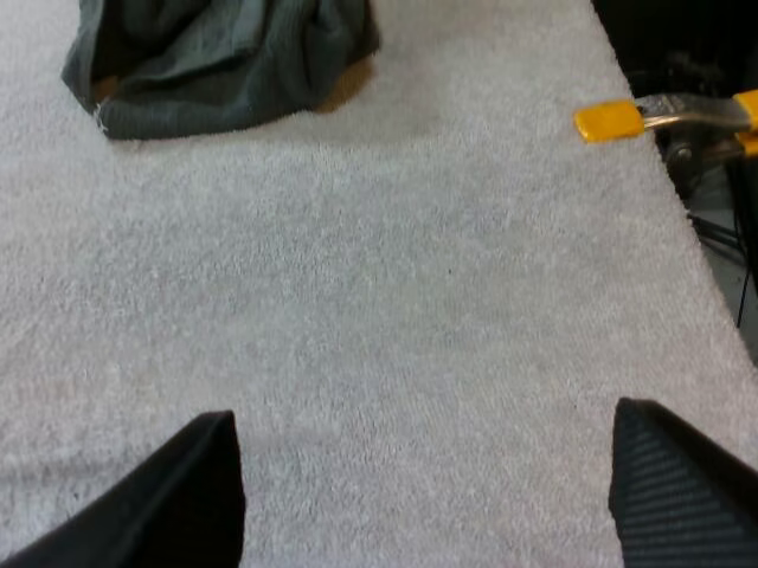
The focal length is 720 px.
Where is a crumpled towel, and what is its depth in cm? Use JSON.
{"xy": [213, 59], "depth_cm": 41.2}
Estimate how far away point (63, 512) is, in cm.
29.2
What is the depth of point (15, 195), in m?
0.422
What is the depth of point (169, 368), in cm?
33.2
